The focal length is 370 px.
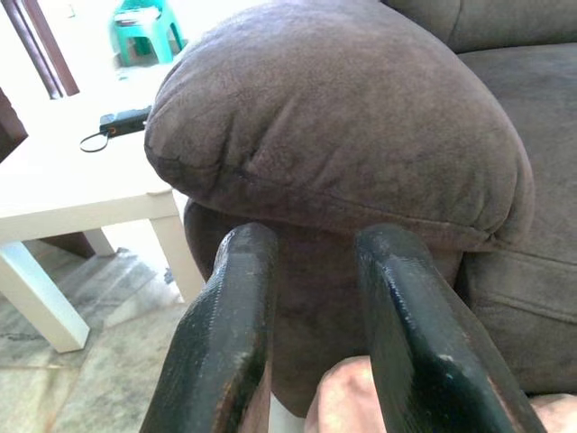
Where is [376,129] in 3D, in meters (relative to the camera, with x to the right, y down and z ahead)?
(0.045, -0.044, 0.190)

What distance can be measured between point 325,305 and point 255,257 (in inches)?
9.55

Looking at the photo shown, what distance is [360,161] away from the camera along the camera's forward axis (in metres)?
0.192

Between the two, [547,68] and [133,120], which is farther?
[133,120]

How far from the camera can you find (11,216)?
52.2 centimetres

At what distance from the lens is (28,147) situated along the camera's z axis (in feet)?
2.286

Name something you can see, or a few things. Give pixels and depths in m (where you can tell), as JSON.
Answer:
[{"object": "green stool", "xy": [143, 27]}, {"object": "pillow", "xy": [352, 126], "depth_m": 0.190}]

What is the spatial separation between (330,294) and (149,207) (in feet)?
1.139

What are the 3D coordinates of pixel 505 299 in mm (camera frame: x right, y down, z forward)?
(169, 67, 283)

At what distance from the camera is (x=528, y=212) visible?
22.9 centimetres

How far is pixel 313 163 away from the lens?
19.4 cm

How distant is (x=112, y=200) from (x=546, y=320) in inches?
20.78

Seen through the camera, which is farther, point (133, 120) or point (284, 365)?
point (133, 120)

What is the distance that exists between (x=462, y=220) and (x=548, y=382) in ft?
0.713

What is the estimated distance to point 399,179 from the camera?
0.196m

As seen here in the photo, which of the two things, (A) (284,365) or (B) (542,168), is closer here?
(B) (542,168)

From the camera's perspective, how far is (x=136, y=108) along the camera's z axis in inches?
28.94

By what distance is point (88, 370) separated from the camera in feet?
2.370
